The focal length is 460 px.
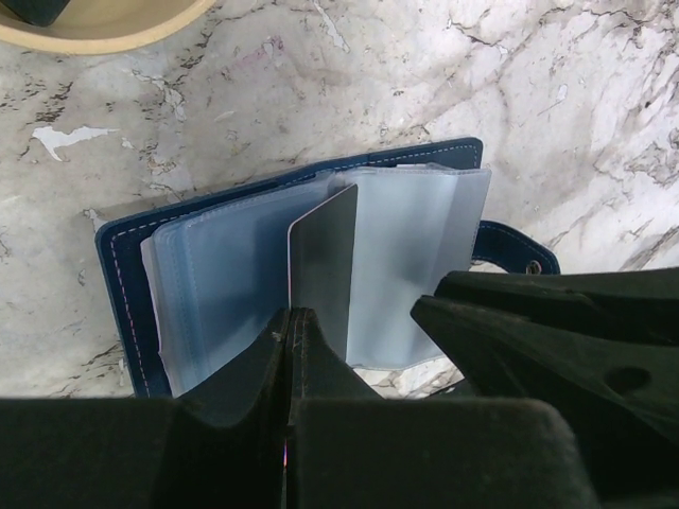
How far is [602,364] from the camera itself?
4.44 inches

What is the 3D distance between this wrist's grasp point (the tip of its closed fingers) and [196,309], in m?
0.03

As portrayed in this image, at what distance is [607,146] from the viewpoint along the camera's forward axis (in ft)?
0.85

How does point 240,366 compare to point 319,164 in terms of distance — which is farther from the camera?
point 319,164

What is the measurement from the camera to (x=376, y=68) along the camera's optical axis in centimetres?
16.4

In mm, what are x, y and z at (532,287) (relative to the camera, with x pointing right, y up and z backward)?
(62, -11, -152)

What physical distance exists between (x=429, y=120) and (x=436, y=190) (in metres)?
0.03

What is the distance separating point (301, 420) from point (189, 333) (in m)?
0.11

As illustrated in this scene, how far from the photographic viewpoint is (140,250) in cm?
12.5

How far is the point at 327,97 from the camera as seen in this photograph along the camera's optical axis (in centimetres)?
15.9

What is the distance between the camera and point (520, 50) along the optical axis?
0.645 ft

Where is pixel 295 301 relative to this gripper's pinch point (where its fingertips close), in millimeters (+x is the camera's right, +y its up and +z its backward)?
(1, 5, -1)

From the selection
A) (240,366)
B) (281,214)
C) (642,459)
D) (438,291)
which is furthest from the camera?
(438,291)

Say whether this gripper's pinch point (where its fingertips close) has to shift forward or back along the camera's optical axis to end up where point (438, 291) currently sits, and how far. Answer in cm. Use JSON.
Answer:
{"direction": "forward", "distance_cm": 3.2}

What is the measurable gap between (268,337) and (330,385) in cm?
3.2

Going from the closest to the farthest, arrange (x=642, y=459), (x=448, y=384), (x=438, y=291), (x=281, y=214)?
1. (x=642, y=459)
2. (x=281, y=214)
3. (x=438, y=291)
4. (x=448, y=384)

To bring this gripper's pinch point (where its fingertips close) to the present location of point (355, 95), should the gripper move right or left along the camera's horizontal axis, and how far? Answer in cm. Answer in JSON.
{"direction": "right", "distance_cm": 2.1}

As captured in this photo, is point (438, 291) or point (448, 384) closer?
point (438, 291)

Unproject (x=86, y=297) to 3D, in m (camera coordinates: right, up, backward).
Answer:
(-0.081, -0.014, -0.142)

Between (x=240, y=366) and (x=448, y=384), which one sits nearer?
(x=240, y=366)

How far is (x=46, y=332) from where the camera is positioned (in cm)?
14.0

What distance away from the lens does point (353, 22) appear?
0.501 feet

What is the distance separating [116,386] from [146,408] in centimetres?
15.0

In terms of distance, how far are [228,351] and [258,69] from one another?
9.0 cm

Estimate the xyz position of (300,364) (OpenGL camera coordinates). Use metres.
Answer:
(-0.008, -0.023, -0.094)

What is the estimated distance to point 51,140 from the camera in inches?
4.73

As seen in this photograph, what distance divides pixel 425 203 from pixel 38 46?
0.458 ft
